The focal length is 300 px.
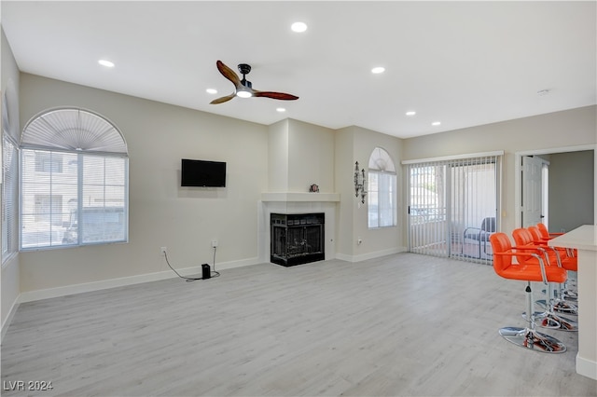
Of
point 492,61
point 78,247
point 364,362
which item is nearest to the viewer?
point 364,362

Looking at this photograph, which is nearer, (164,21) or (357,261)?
(164,21)

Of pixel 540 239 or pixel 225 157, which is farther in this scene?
pixel 225 157

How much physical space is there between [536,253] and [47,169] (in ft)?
18.0

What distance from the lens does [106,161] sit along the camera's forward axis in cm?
425

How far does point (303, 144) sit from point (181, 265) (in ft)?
10.2

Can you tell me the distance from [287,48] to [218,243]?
3.50 metres

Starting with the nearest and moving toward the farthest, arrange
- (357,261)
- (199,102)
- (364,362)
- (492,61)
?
(364,362) → (492,61) → (199,102) → (357,261)

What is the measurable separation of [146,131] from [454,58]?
13.9ft

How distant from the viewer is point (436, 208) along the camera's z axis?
652 cm

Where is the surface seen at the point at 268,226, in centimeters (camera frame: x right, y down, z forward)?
(-60, 57, 594)

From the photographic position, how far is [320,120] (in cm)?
576

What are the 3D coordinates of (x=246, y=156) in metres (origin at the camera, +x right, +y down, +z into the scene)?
(-0.99, -0.81, 5.70)

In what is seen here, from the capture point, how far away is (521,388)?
1989 millimetres

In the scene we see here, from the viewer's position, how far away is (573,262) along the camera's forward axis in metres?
3.13

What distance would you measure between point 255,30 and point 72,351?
316cm

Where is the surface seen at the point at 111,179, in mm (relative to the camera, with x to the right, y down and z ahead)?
(-2684, -274, 4281)

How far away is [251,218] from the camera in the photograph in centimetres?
574

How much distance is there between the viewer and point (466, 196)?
6.06 metres

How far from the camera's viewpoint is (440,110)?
4.98 metres

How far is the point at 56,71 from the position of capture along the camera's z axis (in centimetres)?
359

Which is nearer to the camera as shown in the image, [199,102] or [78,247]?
[78,247]

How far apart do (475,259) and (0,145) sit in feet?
23.3
